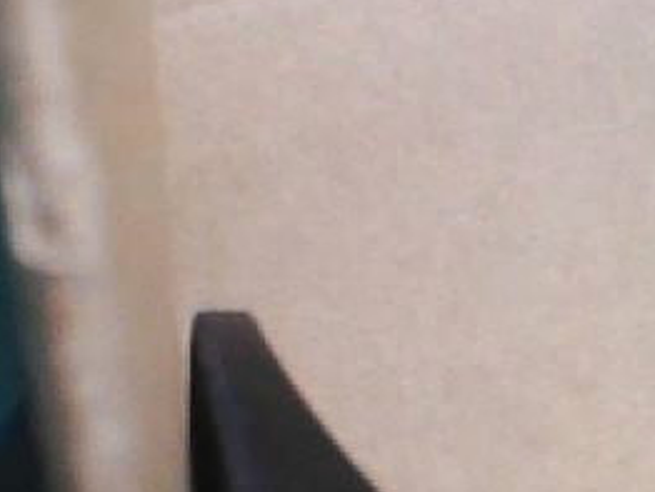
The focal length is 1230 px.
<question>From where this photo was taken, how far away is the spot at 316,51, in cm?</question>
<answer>Estimated at 16.3 cm.</answer>
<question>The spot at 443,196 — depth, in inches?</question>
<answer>The camera is 6.8 in from the spot at 443,196.</answer>
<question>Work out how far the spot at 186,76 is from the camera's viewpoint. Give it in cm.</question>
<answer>Somewhere near 16.0 cm.</answer>
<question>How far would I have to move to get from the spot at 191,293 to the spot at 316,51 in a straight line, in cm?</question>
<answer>approx 3.7 cm</answer>
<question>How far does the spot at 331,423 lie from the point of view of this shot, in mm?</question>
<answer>It's 180 mm away.</answer>
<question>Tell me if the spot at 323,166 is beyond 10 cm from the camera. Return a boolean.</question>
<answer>true</answer>
